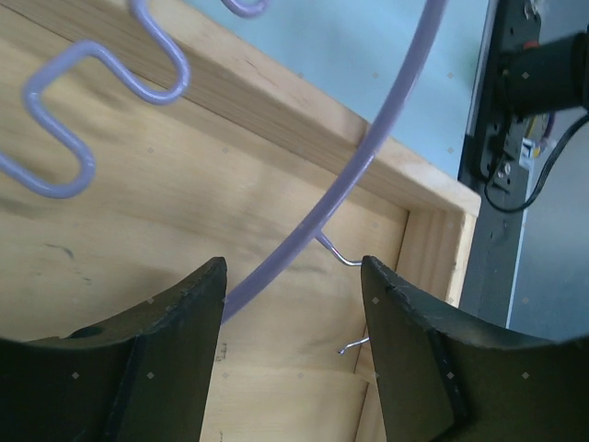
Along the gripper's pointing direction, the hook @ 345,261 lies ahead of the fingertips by 5.2 centimetres.
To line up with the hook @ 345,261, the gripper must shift right.
